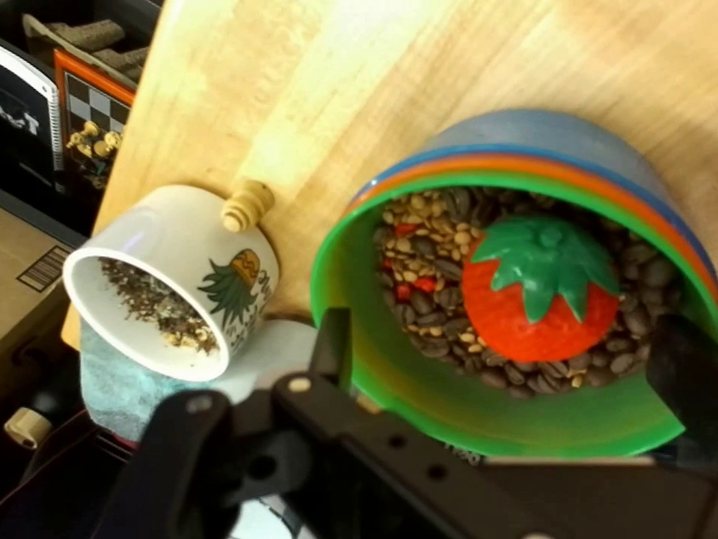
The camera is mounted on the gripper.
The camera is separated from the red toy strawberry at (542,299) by 15.2 centimeters.
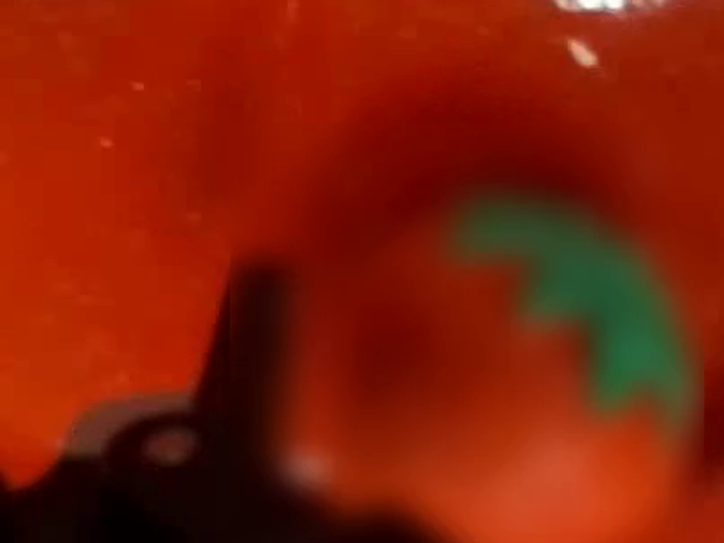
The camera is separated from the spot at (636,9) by 15.6 centimeters.
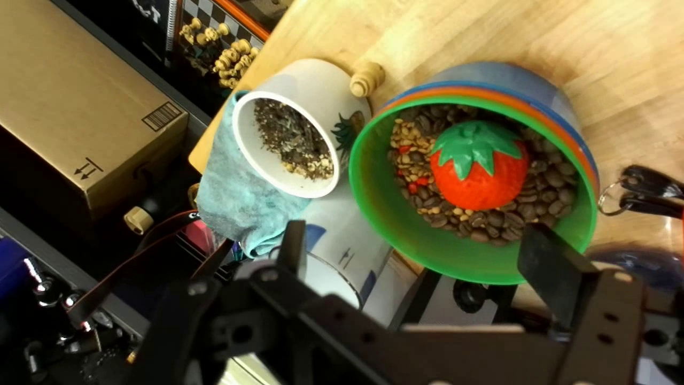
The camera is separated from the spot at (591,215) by 16.6 centimeters.
